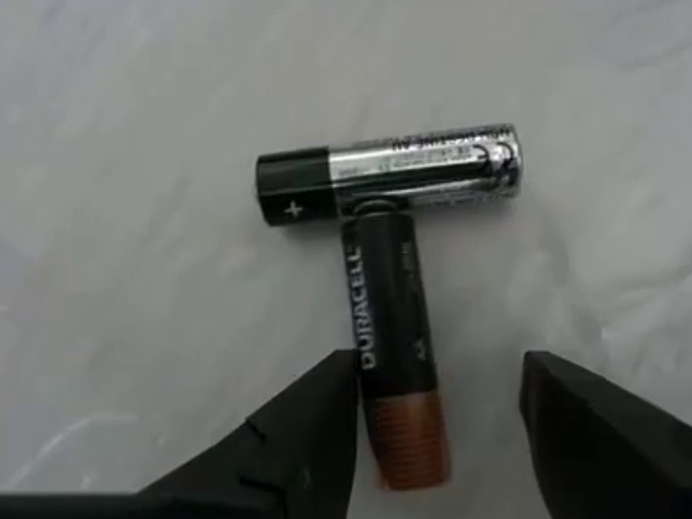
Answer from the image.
Which is safer from a crop that removes the bottom part of the photo, the silvery battery at column 453, row 166 or the Duracell battery at column 405, row 426? the silvery battery
Using clock directions with 12 straight ahead, is the silvery battery at column 453, row 166 nearer 3 o'clock or 9 o'clock for someone behind the camera facing the same way? 3 o'clock
Which half of the photo would you search to find the silvery battery at column 453, row 166, left or right? right
